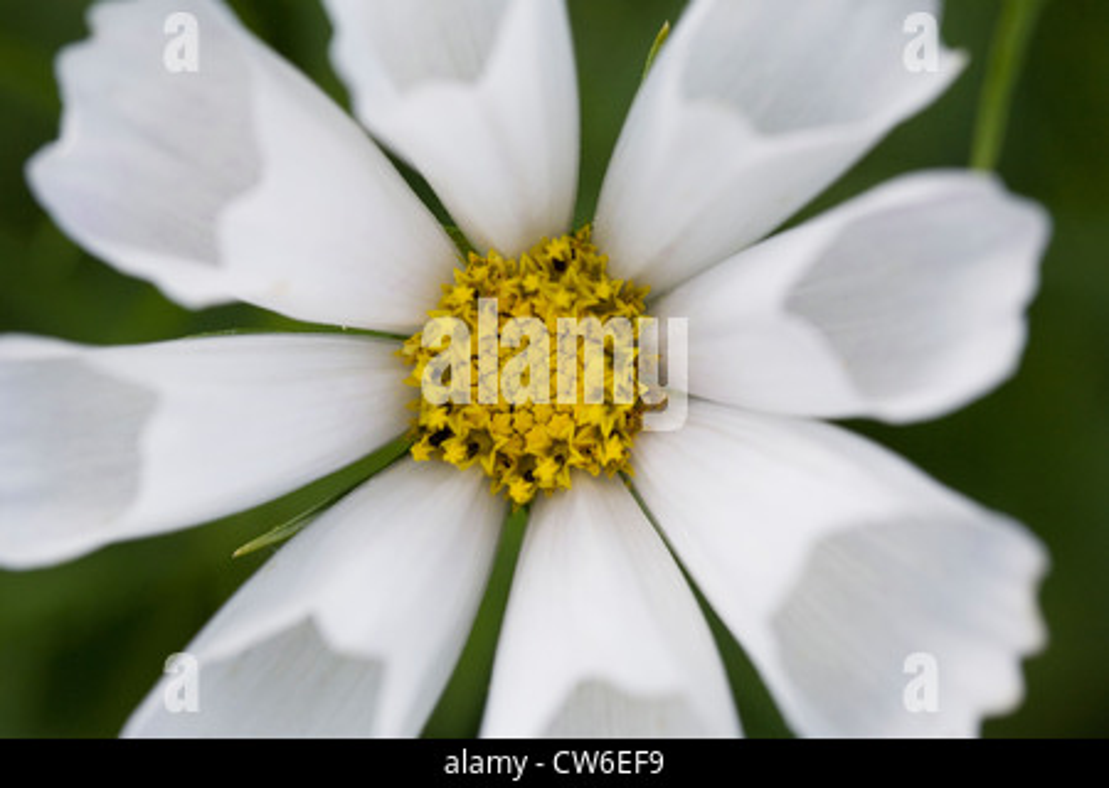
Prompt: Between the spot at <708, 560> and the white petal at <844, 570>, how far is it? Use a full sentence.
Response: The white petal at <844, 570> and the spot at <708, 560> sit about 0.9 centimeters from each other.

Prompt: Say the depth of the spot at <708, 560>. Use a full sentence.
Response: The spot at <708, 560> lies at roughly 14.7 centimeters from the camera.

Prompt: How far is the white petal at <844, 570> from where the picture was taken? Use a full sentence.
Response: The white petal at <844, 570> lies at roughly 14.5 centimeters from the camera.

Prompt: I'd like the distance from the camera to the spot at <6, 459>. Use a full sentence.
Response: The spot at <6, 459> is at a depth of 14.5 centimeters.

